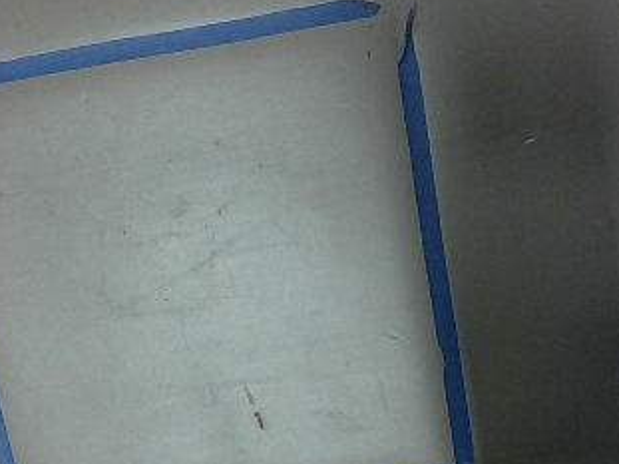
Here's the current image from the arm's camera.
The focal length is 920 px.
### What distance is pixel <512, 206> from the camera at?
~0.442 meters

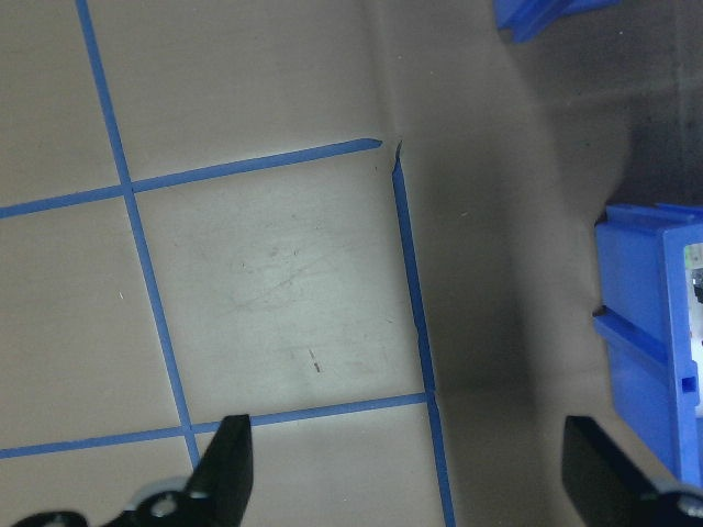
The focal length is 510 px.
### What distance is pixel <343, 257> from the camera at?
~0.456 meters

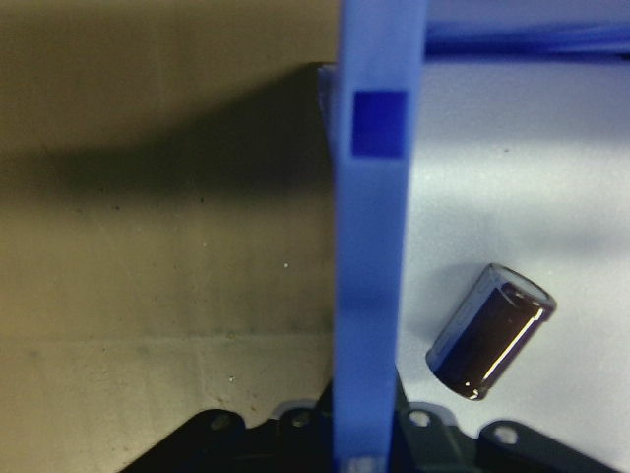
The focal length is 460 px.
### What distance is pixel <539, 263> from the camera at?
~0.217 meters

